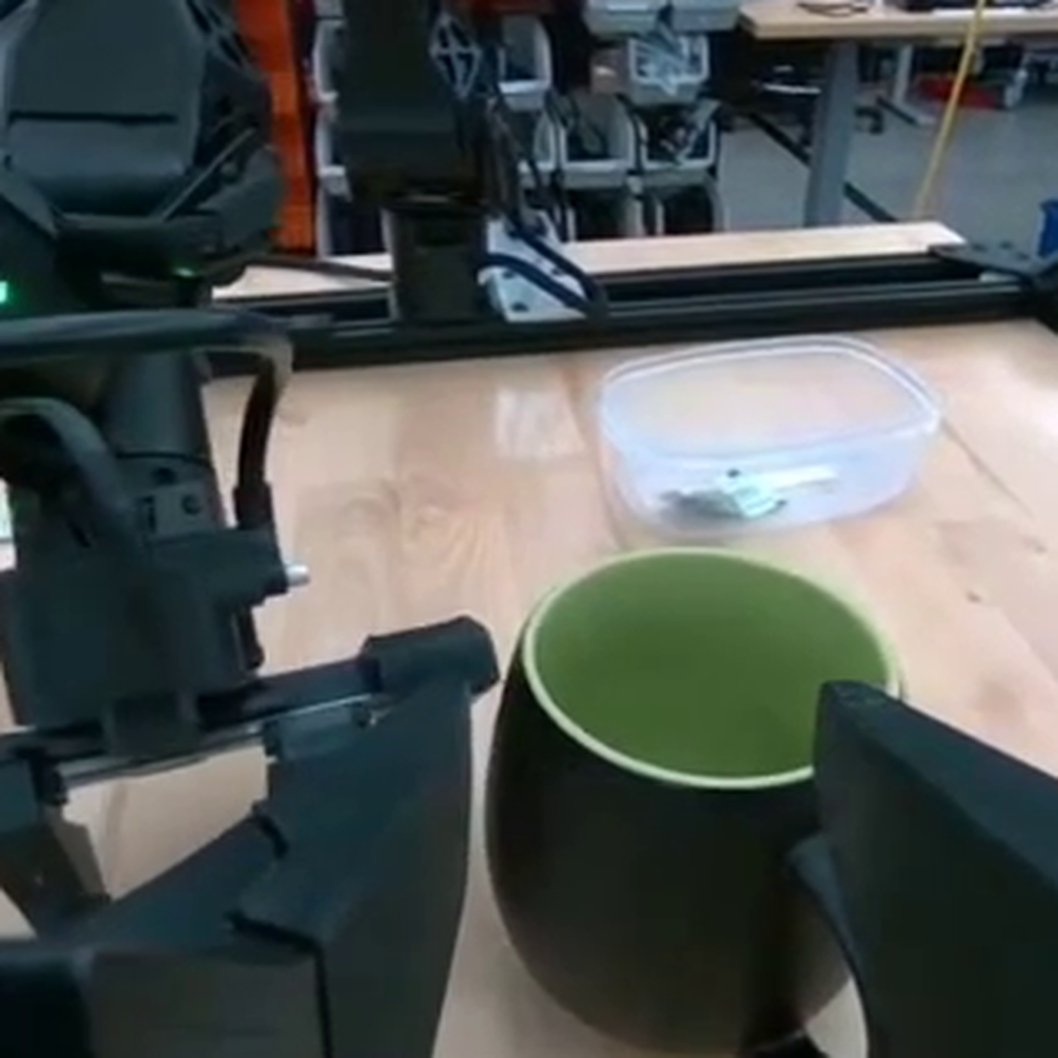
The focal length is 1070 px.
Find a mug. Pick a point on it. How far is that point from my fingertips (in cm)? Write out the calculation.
Where the fingertips would meet: pixel (641, 720), depth ≈ 10.9 cm
Mug: pixel (668, 893), depth ≈ 22.1 cm
Ahead = object depth − fingertip depth = 22.1 − 10.9 = 11.2 cm
Right of the fingertips ≈ 1.6 cm
Down from the fingertips ≈ 5.5 cm
Total distance = √(ahead² + right² + down²) = √(11.2² + 1.6² + 5.5²) = 12.6 cm
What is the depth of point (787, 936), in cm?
22.3
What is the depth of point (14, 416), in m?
0.228
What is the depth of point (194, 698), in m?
0.246
